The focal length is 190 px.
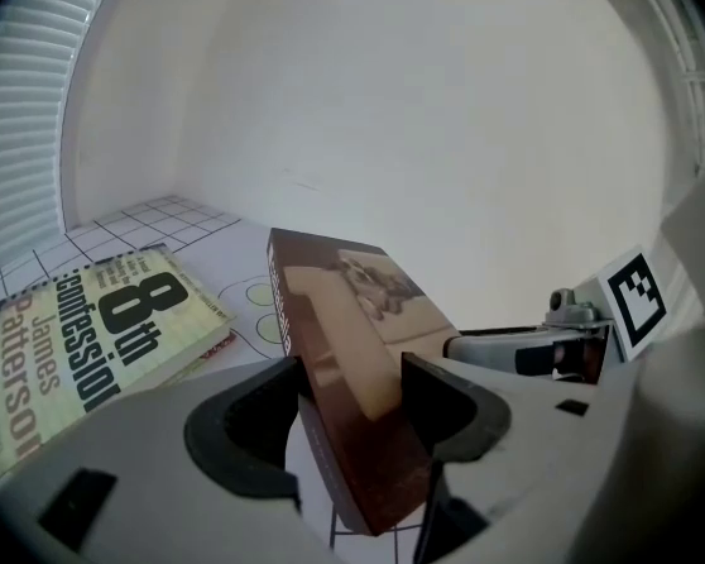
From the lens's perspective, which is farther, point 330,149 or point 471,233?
point 471,233

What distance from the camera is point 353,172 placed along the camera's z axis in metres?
0.369

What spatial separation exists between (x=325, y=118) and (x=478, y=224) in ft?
1.445

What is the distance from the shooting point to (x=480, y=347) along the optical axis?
4.44 inches

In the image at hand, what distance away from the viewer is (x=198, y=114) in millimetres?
271

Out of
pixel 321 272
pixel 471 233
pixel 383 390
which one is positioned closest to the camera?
pixel 383 390

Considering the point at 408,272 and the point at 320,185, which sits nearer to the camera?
the point at 320,185

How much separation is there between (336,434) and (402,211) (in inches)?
16.87

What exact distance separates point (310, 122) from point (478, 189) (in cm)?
41.4

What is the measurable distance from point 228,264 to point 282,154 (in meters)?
0.264

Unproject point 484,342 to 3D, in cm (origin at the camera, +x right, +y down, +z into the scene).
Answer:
(8.8, 4.1, 11.2)

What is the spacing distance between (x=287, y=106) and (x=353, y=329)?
45.1cm

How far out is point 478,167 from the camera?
357 millimetres

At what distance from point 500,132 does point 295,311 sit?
0.573 meters

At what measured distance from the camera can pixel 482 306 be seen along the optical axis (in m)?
0.564

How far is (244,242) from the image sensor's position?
33.5 centimetres

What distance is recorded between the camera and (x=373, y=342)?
113 mm

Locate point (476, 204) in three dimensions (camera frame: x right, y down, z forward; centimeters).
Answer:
(30.9, -18.7, 40.2)

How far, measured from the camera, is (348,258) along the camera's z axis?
158mm

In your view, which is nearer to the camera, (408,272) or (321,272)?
(321,272)

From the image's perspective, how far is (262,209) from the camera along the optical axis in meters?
0.402

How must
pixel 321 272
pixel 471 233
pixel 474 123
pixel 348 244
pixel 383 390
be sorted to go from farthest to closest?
pixel 471 233 → pixel 474 123 → pixel 348 244 → pixel 321 272 → pixel 383 390

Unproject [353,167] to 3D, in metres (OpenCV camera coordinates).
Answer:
(0.003, -0.243, 0.364)
